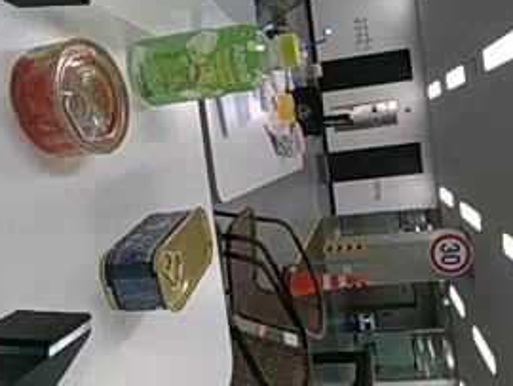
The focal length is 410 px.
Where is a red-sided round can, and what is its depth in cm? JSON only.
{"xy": [67, 86], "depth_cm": 24.8}
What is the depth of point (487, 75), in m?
4.757
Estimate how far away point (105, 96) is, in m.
0.286
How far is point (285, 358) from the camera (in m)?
1.349
